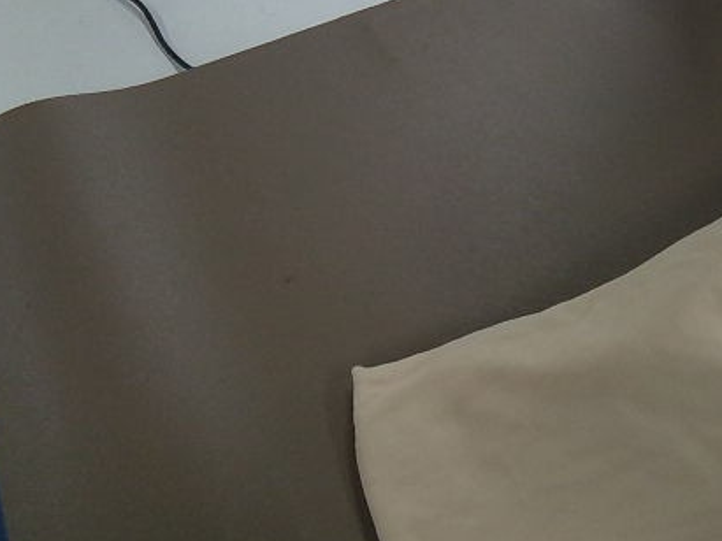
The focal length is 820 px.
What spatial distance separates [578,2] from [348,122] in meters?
0.126

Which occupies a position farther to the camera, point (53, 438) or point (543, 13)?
point (543, 13)

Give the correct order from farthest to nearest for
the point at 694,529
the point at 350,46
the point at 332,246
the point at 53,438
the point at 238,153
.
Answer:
1. the point at 350,46
2. the point at 238,153
3. the point at 332,246
4. the point at 53,438
5. the point at 694,529

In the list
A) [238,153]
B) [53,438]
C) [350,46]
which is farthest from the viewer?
[350,46]

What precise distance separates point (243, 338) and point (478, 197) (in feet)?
0.352

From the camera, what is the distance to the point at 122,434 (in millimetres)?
288

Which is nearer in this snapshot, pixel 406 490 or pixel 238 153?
pixel 406 490

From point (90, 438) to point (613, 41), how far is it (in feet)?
0.889

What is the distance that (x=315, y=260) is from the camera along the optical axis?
31.5cm

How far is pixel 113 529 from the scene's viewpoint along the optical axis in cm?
27.3

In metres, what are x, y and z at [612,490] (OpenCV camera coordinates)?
(0.081, 0.071, 0.263)

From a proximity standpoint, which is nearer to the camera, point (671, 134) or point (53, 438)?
point (53, 438)

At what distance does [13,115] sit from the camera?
0.354 meters

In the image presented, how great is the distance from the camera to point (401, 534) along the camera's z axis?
0.871 ft

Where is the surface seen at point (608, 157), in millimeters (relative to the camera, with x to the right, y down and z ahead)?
(102, -47, 331)

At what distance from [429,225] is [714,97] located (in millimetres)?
139

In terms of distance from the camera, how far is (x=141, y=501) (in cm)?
27.7

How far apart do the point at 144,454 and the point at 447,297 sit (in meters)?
0.119

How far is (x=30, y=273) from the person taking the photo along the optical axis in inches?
12.57

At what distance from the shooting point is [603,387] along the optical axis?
0.282 meters

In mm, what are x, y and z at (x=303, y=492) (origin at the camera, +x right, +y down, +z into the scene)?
(-19, 73, 275)

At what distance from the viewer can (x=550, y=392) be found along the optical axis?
0.284 metres

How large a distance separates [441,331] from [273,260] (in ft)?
0.231
